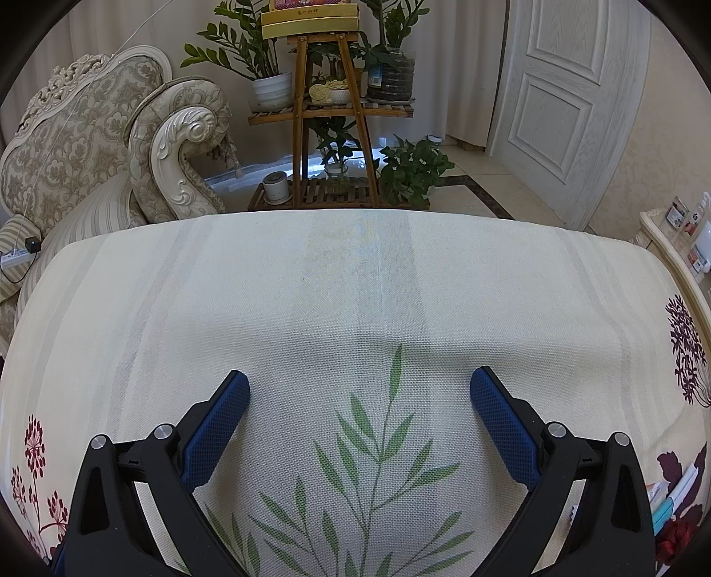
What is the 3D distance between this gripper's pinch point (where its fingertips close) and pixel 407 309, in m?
0.039

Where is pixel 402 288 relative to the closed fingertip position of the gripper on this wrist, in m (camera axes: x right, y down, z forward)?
(0.021, -0.042, 0.008)

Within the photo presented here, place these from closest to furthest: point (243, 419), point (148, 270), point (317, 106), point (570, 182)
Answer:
point (243, 419) < point (148, 270) < point (317, 106) < point (570, 182)

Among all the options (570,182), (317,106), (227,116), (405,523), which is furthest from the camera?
(570,182)

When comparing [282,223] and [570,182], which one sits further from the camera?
[570,182]

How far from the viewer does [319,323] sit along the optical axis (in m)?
0.127

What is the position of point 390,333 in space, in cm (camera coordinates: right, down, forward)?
(1.4, 1.6, 12.3)

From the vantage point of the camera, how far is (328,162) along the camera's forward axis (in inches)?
40.59

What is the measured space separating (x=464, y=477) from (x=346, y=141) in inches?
42.44

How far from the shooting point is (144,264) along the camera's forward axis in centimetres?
15.5

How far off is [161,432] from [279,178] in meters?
1.137

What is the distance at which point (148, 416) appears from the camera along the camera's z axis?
0.314 feet

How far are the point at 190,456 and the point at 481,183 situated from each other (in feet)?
5.454

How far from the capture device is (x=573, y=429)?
0.291ft

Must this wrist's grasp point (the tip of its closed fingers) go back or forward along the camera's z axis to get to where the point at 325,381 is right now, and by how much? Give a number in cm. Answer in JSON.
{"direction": "back", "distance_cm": 1.8}

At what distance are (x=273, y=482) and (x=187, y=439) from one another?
0.138 ft

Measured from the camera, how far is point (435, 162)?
3.043ft

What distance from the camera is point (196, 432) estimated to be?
2.61 inches

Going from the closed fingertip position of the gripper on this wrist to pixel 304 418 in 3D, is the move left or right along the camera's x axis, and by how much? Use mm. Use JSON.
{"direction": "left", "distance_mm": 23}

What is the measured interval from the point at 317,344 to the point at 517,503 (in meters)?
0.116

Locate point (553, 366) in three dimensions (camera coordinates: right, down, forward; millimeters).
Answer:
(97, 34, 108)

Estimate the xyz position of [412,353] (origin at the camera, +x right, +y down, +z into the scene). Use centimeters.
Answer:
(2.3, 2.4, 11.7)

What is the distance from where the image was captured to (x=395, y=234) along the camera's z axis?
16.1 cm

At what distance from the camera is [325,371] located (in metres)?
0.113

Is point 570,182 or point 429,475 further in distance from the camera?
point 570,182

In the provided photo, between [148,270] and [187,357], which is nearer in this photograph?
[187,357]

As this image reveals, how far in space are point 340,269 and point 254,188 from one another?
141.1cm
